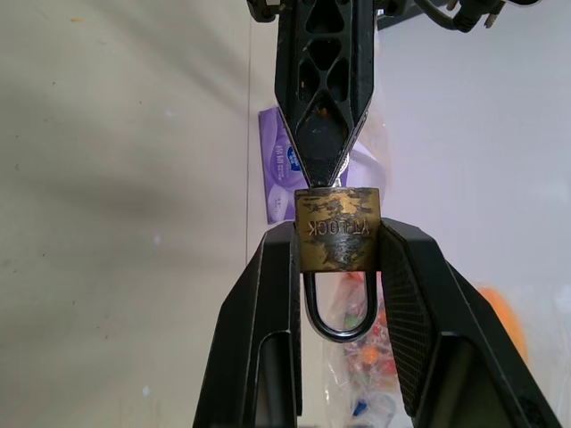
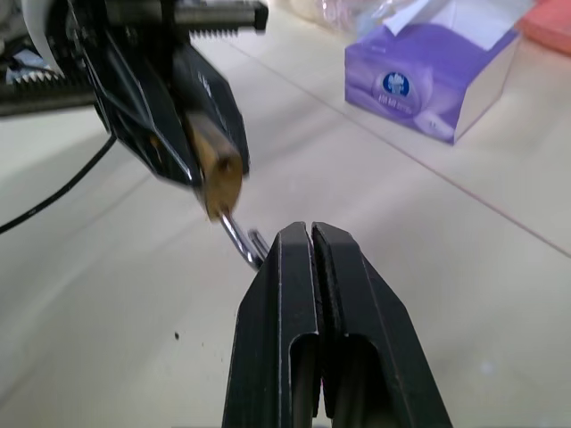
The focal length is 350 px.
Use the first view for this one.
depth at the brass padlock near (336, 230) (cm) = 9.7
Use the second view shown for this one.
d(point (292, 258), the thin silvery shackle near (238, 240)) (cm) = 4.2
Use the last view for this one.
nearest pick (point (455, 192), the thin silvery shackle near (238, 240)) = thin silvery shackle near (238, 240)
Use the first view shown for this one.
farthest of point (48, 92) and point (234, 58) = point (234, 58)
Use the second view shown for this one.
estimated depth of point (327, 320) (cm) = 6.4
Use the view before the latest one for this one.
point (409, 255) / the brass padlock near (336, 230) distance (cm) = 2.7
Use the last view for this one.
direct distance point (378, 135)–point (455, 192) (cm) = 8.6
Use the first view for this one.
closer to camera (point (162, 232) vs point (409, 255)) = point (409, 255)
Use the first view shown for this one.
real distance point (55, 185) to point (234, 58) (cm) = 22.4
